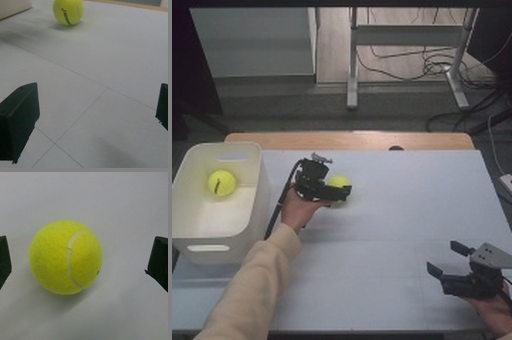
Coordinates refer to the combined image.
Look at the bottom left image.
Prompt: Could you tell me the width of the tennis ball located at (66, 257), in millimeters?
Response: about 59 mm

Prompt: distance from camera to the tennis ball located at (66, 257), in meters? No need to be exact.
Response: about 0.11 m

